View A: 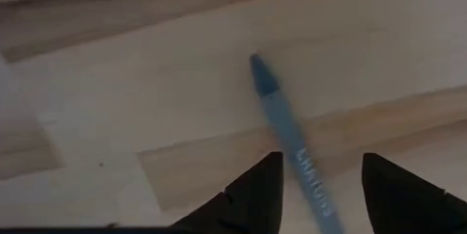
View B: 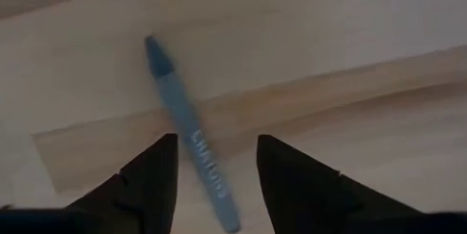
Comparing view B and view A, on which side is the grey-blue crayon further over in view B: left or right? left
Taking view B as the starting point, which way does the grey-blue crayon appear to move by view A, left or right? right
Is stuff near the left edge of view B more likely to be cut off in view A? no
